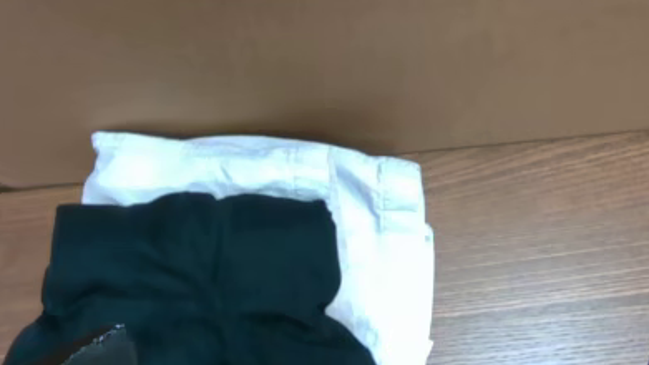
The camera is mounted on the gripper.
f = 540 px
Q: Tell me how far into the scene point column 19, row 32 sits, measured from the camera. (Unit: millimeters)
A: Around 344 millimeters
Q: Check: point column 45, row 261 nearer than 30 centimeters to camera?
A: No
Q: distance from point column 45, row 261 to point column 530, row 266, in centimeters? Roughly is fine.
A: Around 45 centimeters
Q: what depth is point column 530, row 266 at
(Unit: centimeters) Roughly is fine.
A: Around 48 centimeters
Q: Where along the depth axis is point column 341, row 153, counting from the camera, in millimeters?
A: Around 431 millimeters
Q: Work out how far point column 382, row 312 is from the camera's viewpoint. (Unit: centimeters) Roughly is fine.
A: Around 41 centimeters
